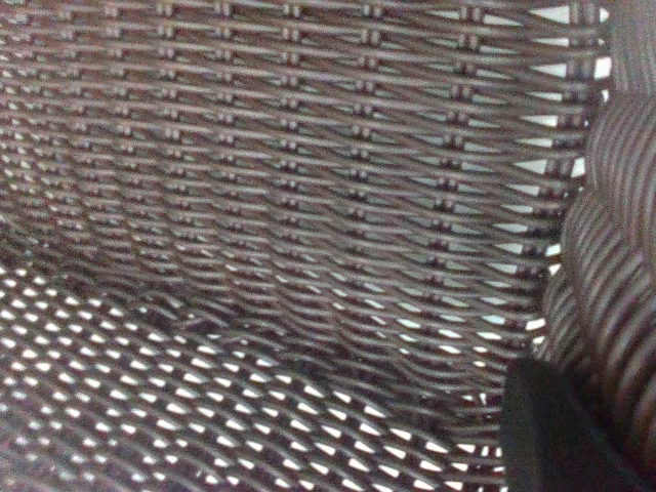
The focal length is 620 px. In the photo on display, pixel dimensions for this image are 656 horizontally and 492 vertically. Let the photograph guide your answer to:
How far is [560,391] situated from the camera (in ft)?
0.361

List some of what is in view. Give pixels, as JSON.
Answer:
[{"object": "woven wall", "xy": [309, 205]}]
